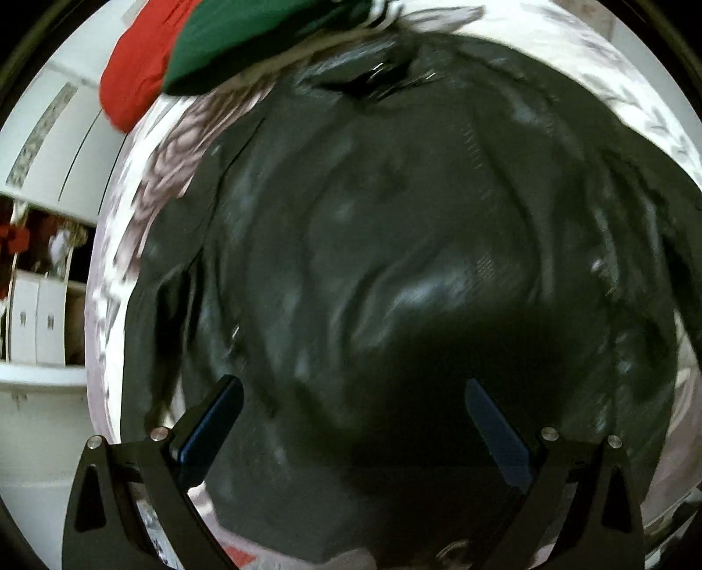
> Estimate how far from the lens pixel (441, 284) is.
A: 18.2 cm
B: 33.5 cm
A
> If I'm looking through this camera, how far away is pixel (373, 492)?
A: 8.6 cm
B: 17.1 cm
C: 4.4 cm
B
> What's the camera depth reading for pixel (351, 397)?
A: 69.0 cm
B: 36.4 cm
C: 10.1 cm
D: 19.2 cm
D
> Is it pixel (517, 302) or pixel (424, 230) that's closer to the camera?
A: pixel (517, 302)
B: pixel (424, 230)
A
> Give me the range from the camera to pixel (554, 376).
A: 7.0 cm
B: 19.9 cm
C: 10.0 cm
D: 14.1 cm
D
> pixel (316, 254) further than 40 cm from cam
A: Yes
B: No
B
